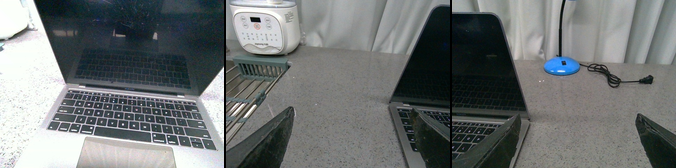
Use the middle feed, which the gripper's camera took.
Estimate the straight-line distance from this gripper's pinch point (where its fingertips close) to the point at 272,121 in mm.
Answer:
53

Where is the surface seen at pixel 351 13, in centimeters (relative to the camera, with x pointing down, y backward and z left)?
(-29.1, -56.0, -5.3)

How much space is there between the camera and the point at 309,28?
2.115 ft

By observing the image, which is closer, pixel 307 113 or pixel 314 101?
pixel 307 113

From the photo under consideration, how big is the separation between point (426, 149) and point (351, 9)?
58.0cm

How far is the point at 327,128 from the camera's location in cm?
27.5

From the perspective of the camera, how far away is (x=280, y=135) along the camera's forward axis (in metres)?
0.080

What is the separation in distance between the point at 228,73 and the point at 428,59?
61.3 cm

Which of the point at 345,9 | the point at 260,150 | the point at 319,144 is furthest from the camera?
the point at 345,9

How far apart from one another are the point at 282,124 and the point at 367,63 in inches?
19.30

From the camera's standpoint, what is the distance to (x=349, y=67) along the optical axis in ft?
1.639

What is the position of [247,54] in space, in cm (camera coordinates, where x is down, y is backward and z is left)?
(-12.5, -54.3, 35.7)

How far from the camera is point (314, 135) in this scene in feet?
0.854

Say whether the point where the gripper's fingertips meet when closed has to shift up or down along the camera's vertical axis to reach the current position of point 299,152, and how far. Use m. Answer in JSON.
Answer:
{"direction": "down", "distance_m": 0.093}

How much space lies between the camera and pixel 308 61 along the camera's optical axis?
1.743 feet

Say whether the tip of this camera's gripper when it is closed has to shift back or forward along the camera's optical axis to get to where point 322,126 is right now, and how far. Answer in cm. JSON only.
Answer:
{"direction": "forward", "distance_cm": 17.7}

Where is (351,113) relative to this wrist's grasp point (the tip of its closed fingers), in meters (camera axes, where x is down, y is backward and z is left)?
(0.044, -0.209, -0.020)

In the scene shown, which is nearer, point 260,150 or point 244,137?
point 260,150

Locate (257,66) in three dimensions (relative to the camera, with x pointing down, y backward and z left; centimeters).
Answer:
(-7.4, -52.5, 30.4)

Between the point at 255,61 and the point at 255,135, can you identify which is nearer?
the point at 255,135

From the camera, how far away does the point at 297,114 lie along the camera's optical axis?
30.2 centimetres

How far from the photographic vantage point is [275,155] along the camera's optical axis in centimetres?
7.6

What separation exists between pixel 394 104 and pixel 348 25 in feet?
1.317

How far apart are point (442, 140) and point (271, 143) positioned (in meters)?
0.088

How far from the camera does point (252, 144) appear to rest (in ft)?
0.208

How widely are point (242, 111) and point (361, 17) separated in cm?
52.8

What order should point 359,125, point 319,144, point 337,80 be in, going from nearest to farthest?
point 319,144, point 359,125, point 337,80
